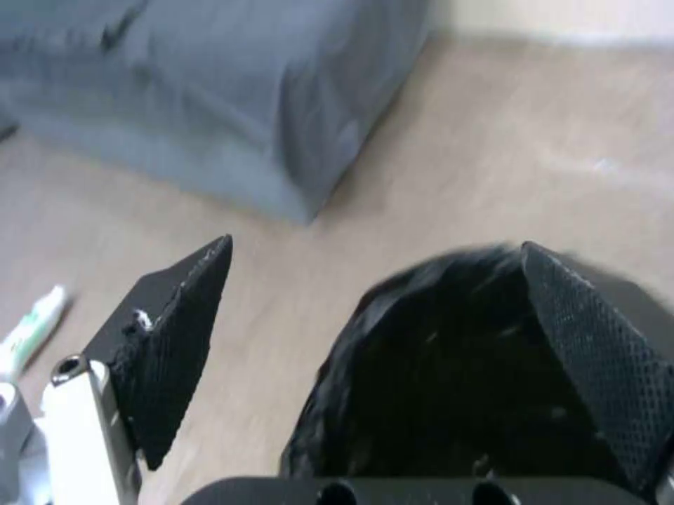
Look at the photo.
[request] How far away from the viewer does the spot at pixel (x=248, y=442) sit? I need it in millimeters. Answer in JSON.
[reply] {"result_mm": 493}
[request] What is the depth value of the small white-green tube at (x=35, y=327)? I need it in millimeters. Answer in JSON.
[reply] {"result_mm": 663}
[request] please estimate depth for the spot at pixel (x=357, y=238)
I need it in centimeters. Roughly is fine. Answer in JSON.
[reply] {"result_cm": 68}
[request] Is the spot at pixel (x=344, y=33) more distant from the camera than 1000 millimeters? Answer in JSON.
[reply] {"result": false}
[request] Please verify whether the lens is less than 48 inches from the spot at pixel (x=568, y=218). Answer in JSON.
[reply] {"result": true}
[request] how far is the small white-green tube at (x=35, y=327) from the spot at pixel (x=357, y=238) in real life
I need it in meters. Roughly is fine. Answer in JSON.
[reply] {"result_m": 0.64}
